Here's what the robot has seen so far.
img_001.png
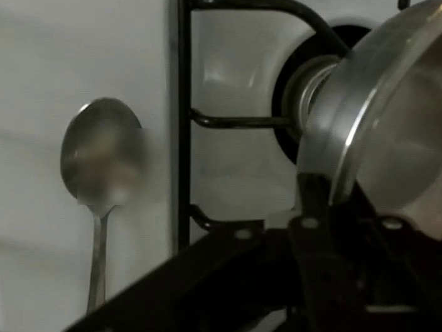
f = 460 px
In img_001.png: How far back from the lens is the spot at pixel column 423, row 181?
0.243 meters

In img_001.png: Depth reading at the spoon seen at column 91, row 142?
0.222 meters

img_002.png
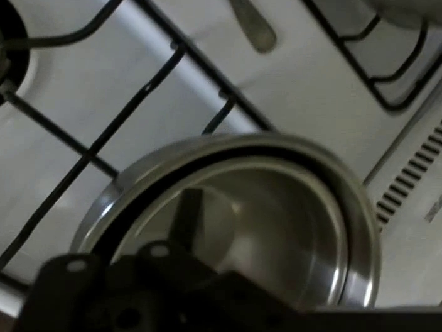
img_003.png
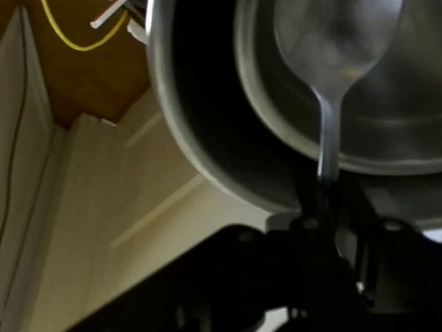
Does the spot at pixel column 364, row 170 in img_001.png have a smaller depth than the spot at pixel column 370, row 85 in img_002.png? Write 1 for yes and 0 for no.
1

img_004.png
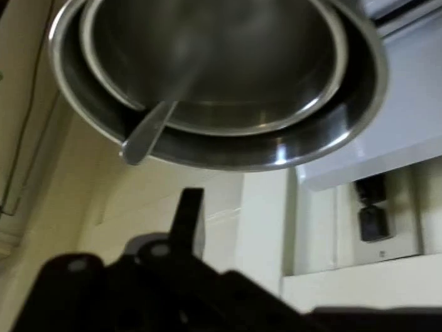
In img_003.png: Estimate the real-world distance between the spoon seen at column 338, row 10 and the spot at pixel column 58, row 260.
1.209 meters

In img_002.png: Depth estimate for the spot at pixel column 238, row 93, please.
0.401 meters

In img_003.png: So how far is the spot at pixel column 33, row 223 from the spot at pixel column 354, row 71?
1.274 meters

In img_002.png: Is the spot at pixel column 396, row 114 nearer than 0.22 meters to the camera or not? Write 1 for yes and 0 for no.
0

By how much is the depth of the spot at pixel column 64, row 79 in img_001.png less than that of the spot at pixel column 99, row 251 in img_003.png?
1.043 meters

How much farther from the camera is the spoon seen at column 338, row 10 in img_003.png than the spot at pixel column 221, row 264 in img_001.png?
0.049 meters

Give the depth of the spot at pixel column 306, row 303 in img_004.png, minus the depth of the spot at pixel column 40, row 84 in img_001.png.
0.315 meters

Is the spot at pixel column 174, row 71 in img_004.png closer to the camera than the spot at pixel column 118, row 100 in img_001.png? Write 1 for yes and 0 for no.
0

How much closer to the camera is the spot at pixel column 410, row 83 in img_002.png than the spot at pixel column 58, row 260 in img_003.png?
0.750 meters

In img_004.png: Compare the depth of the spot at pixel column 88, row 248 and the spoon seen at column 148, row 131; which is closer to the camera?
the spoon seen at column 148, row 131

